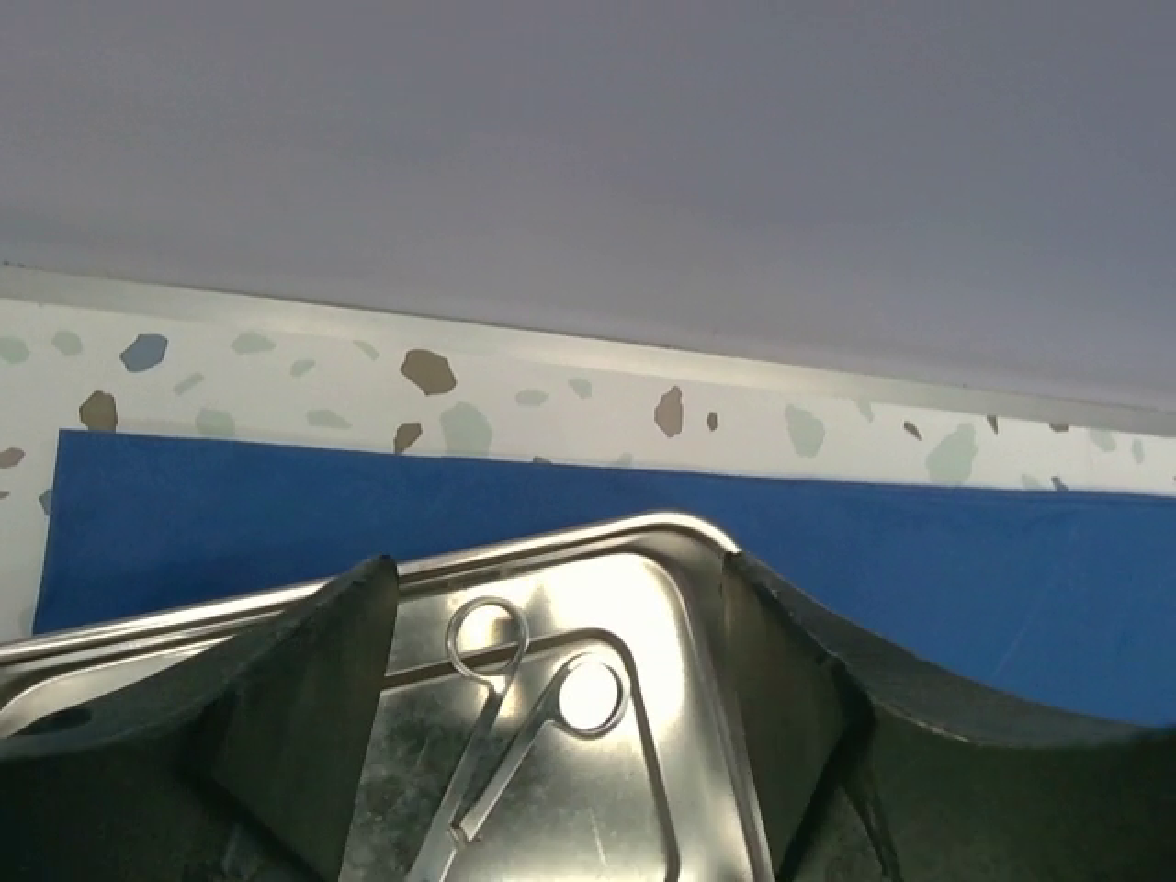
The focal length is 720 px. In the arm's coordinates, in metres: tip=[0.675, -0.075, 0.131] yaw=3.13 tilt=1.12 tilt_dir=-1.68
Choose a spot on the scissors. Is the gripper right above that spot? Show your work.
Scissors: at (454, 827)
Spot straight below the gripper: (509, 598)
Error right in the picture ≈ -0.015 m
Error up in the picture ≈ -0.073 m
Picture right, in the arm's axes = (cos(yaw), sin(yaw)) = (cos(3.13), sin(3.13)) = (-1.000, 0.012)
Picture up, in the arm's axes = (-sin(yaw), cos(yaw)) = (-0.012, -1.000)
Move = error right × picture right + error up × picture up = -0.015 × (-1.000, 0.012) + (-0.073) × (-0.012, -1.000) = (0.016, 0.073) m
Goal = tip + move = (0.675, -0.075) + (0.016, 0.073) = (0.691, -0.002) m
Length of the move = √(0.016² + 0.073²) = 0.075 m
Lined up (within 0.02 m)? 0.075 ≥ 0.02, so no
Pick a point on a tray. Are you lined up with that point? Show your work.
Tray: at (647, 800)
Spot straight below the gripper: (509, 598)
Error right in the picture ≈ 0.050 m
Error up in the picture ≈ -0.067 m
Picture right, in the arm's axes = (cos(yaw), sin(yaw)) = (cos(3.13), sin(3.13)) = (-1.000, 0.012)
Picture up, in the arm's axes = (-sin(yaw), cos(yaw)) = (-0.012, -1.000)
Move = error right × picture right + error up × picture up = 0.050 × (-1.000, 0.012) + (-0.067) × (-0.012, -1.000) = (-0.049, 0.068) m
Goal = tip + move = (0.675, -0.075) + (-0.049, 0.068) = (0.626, -0.007) m
Length of the move = √((-0.049)² + 0.068²) = 0.084 m
Lined up (within 0.02 m)? 0.084 ≥ 0.02, so no
